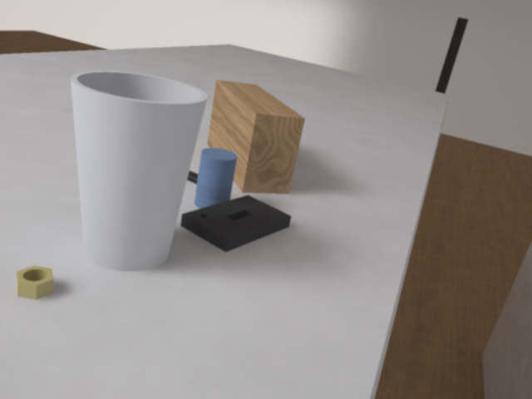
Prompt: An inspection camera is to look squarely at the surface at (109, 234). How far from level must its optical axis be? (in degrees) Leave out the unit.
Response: 6

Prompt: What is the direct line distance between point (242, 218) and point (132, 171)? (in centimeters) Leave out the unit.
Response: 11

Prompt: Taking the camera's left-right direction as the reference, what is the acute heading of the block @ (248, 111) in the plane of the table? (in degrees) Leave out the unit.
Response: 70

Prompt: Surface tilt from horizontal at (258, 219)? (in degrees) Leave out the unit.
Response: 0

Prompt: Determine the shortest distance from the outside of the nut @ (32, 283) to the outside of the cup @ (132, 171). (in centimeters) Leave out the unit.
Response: 3

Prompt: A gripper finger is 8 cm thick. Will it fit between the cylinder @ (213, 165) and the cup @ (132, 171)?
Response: no

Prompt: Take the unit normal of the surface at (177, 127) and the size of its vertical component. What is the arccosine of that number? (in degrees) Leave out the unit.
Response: 84

